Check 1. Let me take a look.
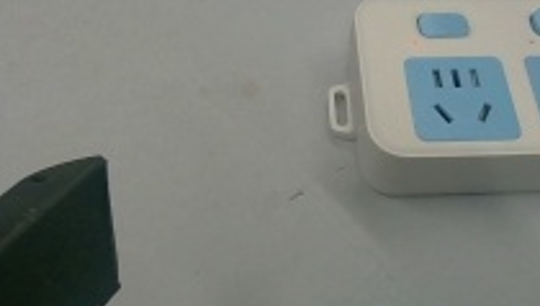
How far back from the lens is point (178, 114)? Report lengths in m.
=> Approximately 0.215 m
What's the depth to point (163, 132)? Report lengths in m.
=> Approximately 0.211 m
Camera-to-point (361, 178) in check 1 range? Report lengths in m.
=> Approximately 0.198 m
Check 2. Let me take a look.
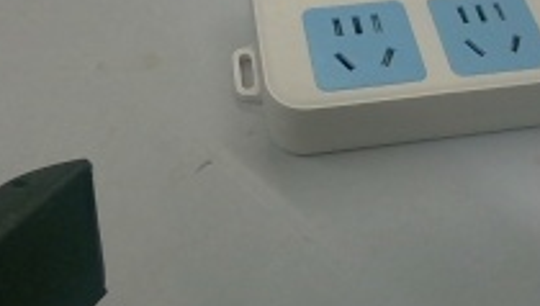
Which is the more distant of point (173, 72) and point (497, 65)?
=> Point (173, 72)
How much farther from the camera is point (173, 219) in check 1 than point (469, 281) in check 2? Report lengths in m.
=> 0.030 m
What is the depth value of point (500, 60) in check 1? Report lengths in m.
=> Approximately 0.187 m
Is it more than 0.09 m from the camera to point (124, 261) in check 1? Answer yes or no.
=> Yes
